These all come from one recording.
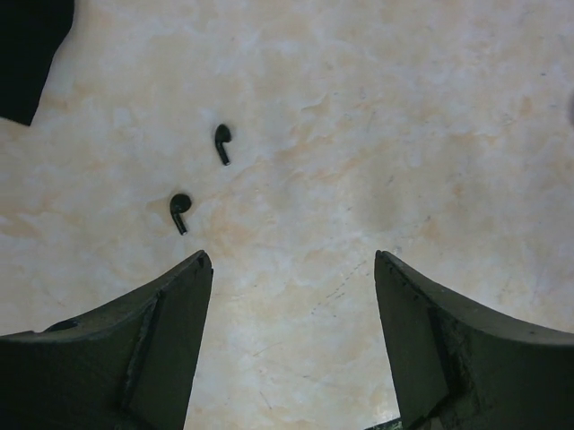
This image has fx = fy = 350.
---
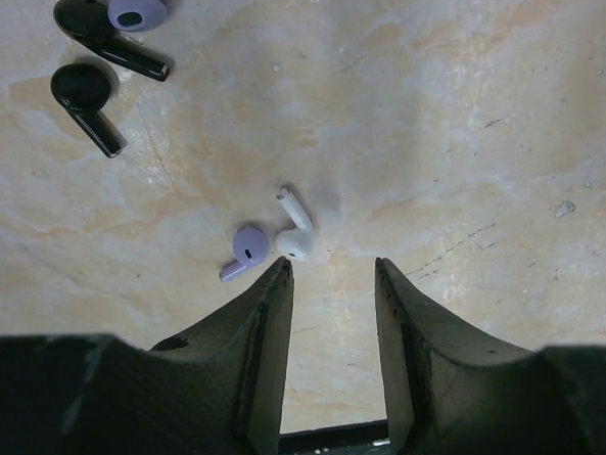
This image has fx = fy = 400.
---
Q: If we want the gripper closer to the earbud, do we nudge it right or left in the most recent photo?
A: left
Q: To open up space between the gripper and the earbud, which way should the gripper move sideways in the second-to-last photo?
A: right
